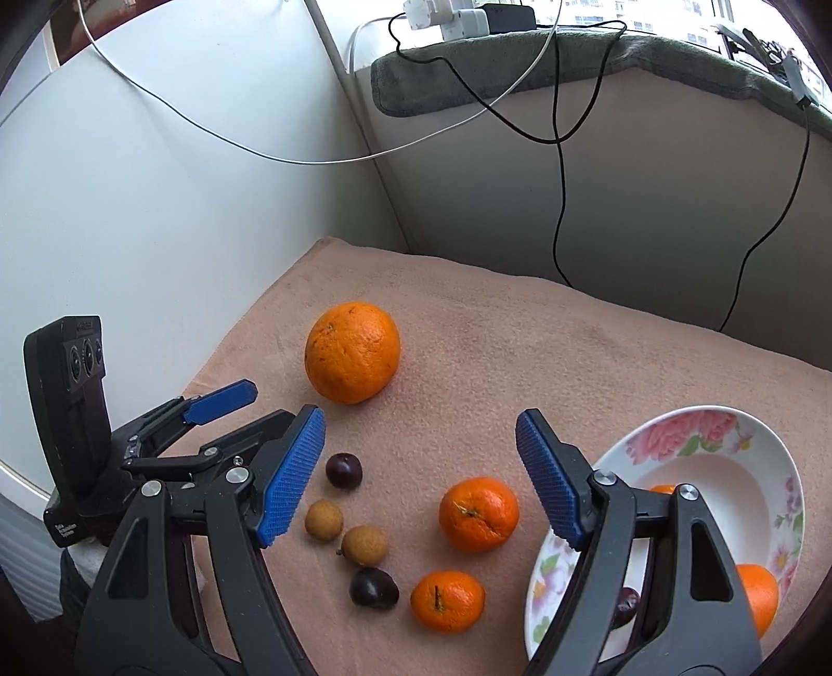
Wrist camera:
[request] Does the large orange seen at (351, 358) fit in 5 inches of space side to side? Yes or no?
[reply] Yes.
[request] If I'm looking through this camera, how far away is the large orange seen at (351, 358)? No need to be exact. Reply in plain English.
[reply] It's 8 inches away.
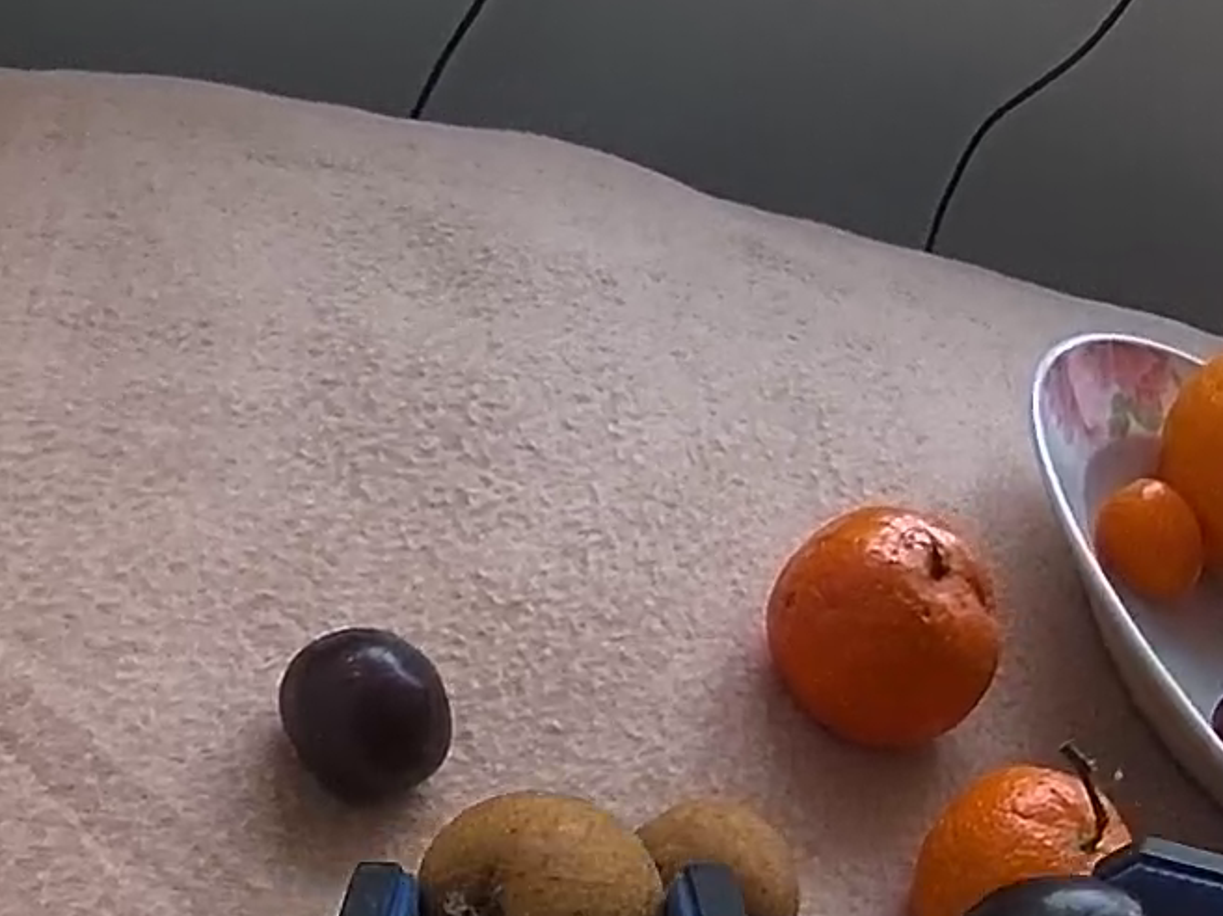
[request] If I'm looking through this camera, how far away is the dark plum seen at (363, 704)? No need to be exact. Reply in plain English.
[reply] It's 6 inches away.
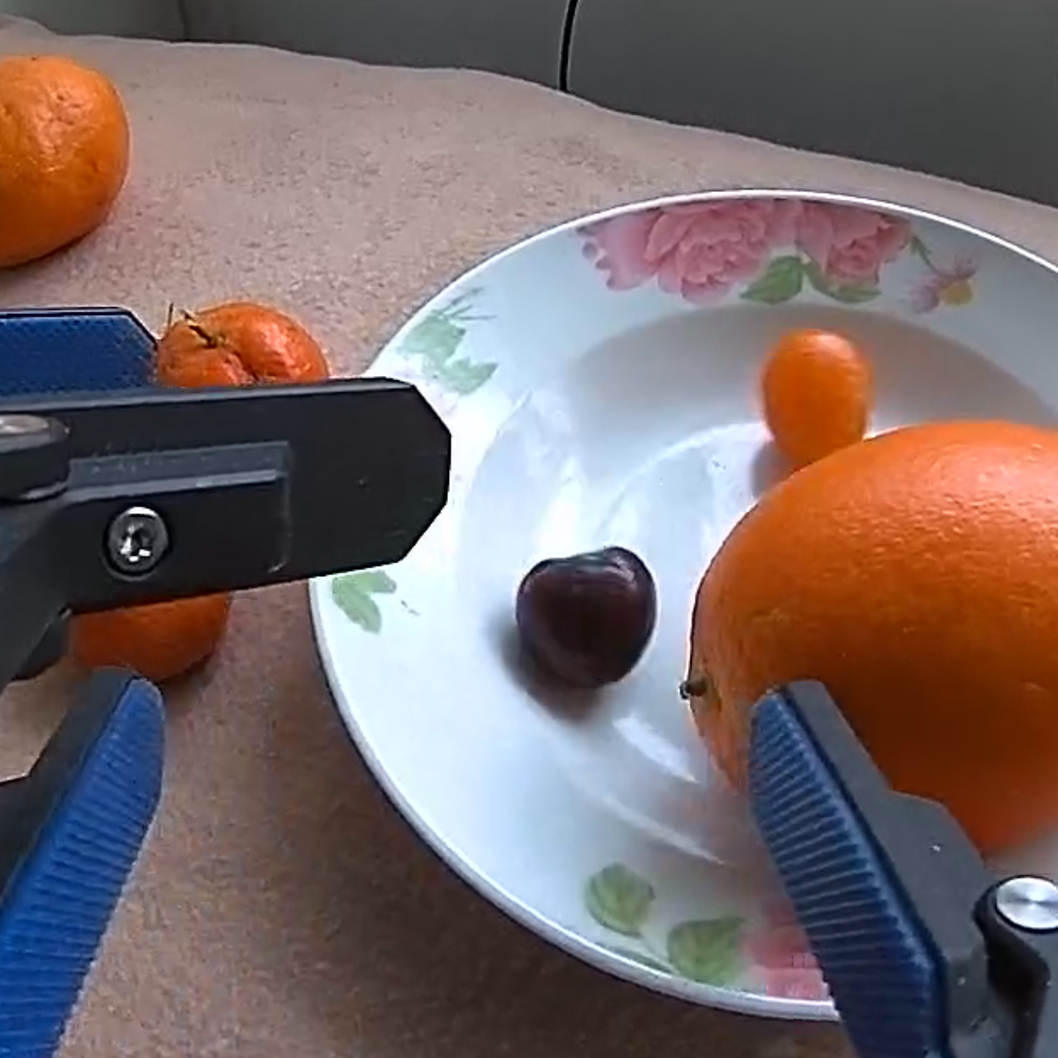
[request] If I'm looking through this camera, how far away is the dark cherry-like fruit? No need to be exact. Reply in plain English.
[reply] It's 7 inches away.
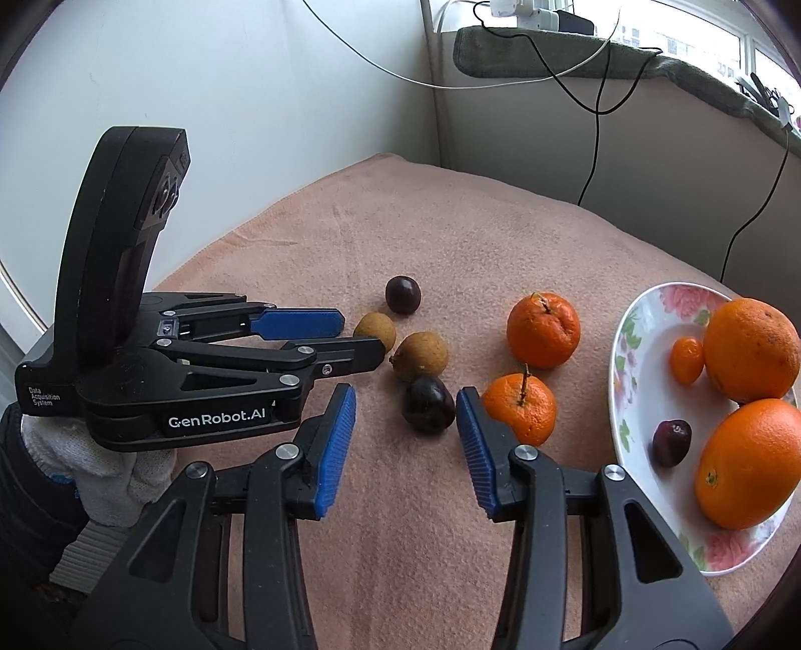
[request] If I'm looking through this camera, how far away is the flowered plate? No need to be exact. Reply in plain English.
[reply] It's 5 inches away.
